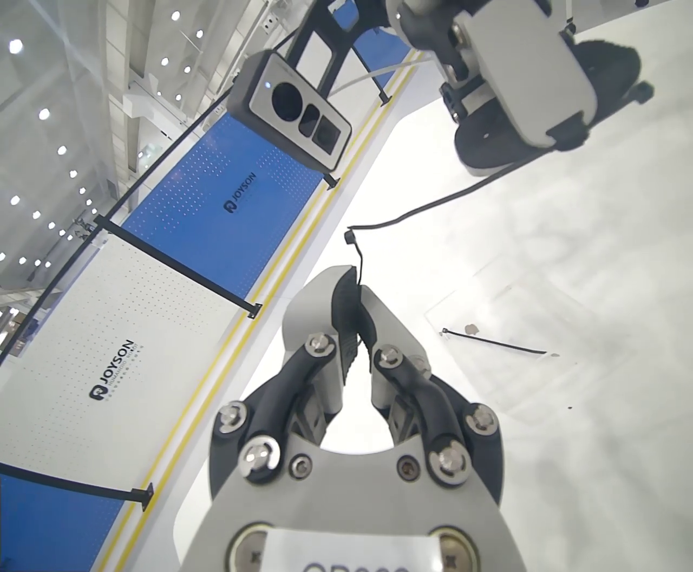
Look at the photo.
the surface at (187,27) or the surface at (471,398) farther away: The surface at (187,27)
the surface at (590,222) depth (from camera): 0.23 meters
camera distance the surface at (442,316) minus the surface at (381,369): 0.20 meters
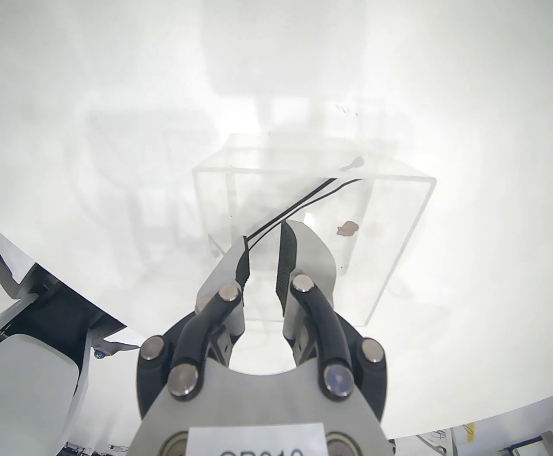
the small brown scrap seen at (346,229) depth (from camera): 0.14 meters
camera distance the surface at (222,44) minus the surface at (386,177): -0.03 meters
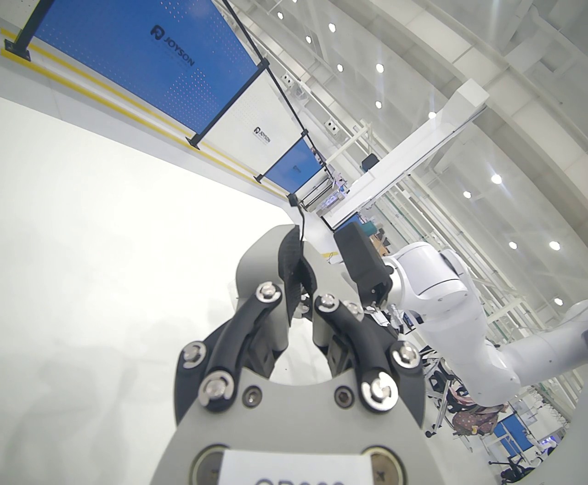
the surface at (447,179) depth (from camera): 5.49 meters
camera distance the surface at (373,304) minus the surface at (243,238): -0.19 meters
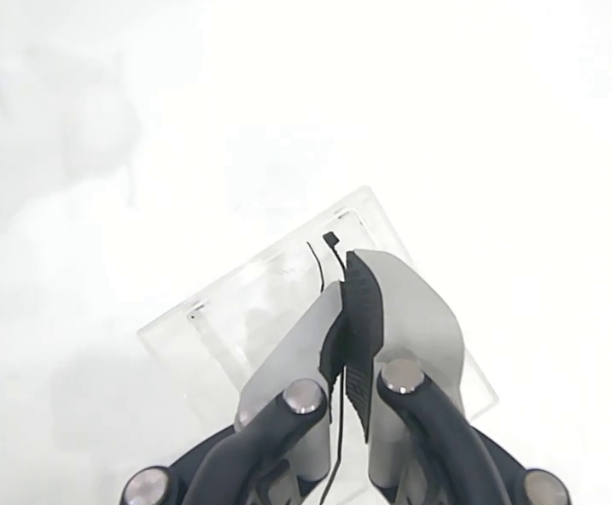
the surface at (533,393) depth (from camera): 0.18 meters
